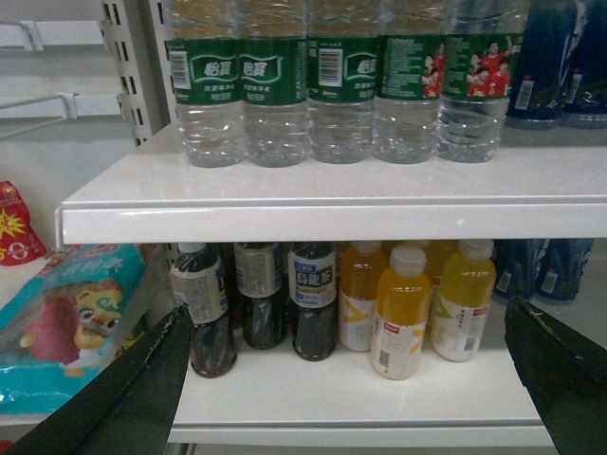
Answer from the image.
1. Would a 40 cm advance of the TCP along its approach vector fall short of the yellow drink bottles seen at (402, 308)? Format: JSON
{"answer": false}
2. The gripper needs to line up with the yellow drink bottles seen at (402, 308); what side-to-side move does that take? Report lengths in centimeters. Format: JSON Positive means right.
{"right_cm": 10}
